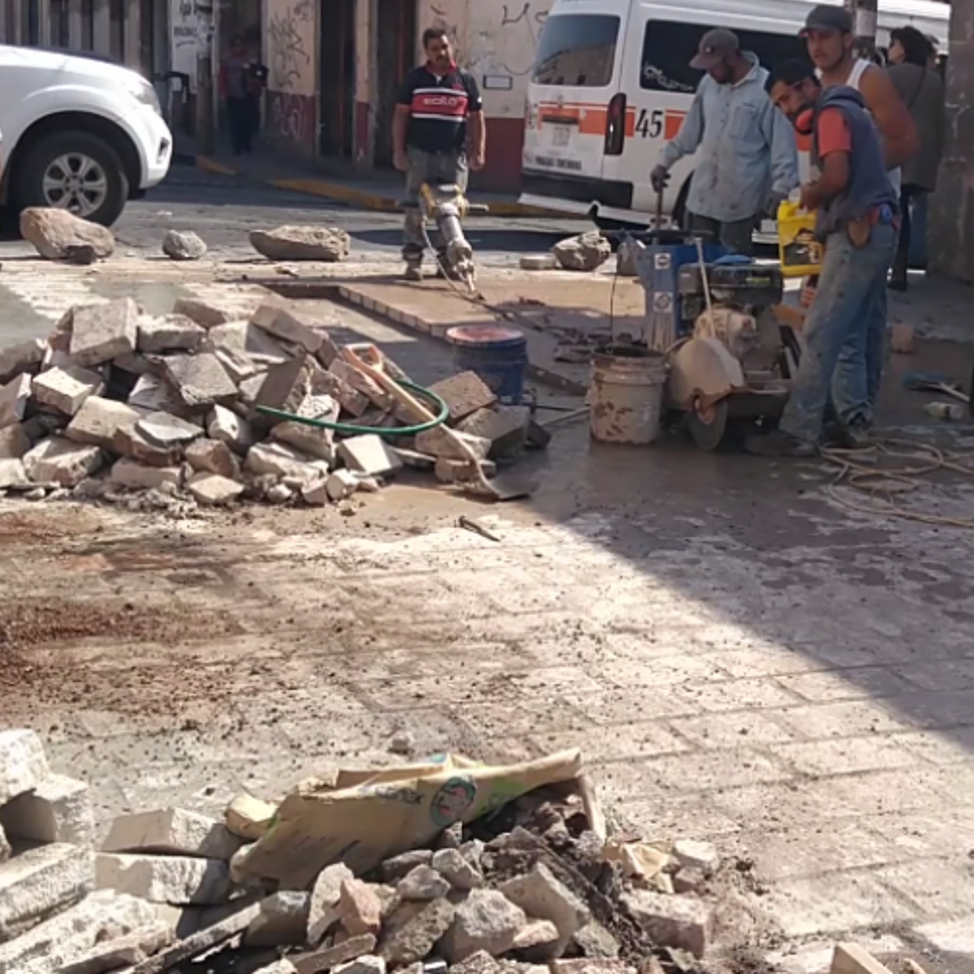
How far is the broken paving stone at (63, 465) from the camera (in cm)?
757.8
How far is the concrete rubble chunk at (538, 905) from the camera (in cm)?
375.8
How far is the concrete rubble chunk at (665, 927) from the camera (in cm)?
386.9
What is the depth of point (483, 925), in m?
3.639
